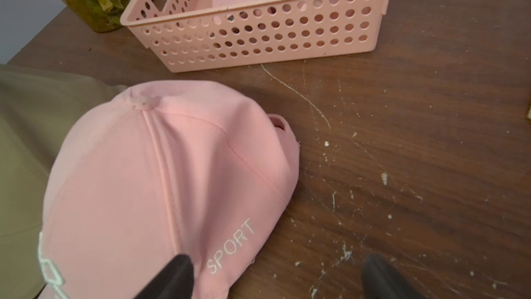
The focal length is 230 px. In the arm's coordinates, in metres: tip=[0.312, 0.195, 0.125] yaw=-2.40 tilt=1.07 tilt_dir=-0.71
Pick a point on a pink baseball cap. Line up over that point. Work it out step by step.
Pink baseball cap: pixel (172, 177)
Where the gripper would land: (298, 284)
Error right in the image ≈ -0.063 m
Error up in the image ≈ 0.048 m
Image right, in the arm's axes = (cos(yaw), sin(yaw)) = (cos(-2.40), sin(-2.40)) = (-0.737, -0.675)
Image up, in the arm's axes = (-sin(yaw), cos(yaw)) = (0.675, -0.737)
Move = error right × image right + error up × image up = -0.063 × (-0.737, -0.675) + 0.048 × (0.675, -0.737) = (0.079, 0.007) m
Goal = tip + move = (0.312, 0.195) + (0.079, 0.007) = (0.391, 0.202) m
Length of the move = √(0.079² + 0.007²) = 0.079 m
Lined up to begin with (within 0.02 m)? 0.079 ≥ 0.02, so no
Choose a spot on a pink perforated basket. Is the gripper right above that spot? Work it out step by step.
Pink perforated basket: pixel (319, 22)
Where the gripper would land: (298, 284)
Error right in the image ≈ 0.042 m
Error up in the image ≈ 0.209 m
Image right, in the arm's axes = (cos(yaw), sin(yaw)) = (cos(-2.40), sin(-2.40)) = (-0.737, -0.675)
Image up, in the arm's axes = (-sin(yaw), cos(yaw)) = (0.675, -0.737)
Move = error right × image right + error up × image up = 0.042 × (-0.737, -0.675) + 0.209 × (0.675, -0.737) = (0.110, -0.182) m
Goal = tip + move = (0.312, 0.195) + (0.110, -0.182) = (0.422, 0.013) m
Length of the move = √(0.110² + (-0.182)²) = 0.213 m
Lined up (within 0.02 m)? 0.213 ≥ 0.02, so no
